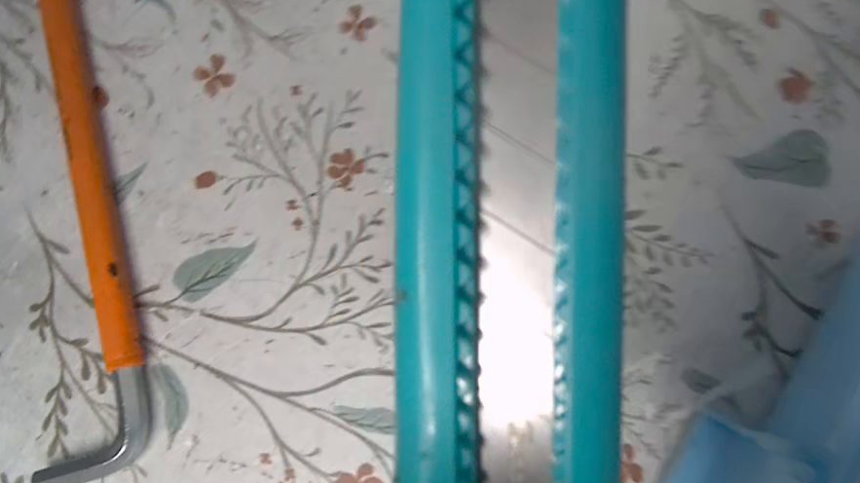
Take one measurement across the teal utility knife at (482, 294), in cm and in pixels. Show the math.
True span ≈ 2.7 cm
Edge pixels: (398, 293), (620, 296)
Apparent span = √((620 - 398)² + (296 - 293)²) = 222 px
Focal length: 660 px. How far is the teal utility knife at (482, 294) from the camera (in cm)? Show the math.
Depth = focal length × true span / apparent span = 660 × 2.7 / 222 = 8.0 cm
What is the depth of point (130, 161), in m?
0.234
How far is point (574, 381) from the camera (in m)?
0.078
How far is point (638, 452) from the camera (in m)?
0.220
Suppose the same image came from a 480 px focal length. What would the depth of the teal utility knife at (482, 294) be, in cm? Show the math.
Depth = focal length × true span / apparent span = 480 × 2.7 / 222 = 5.8 cm
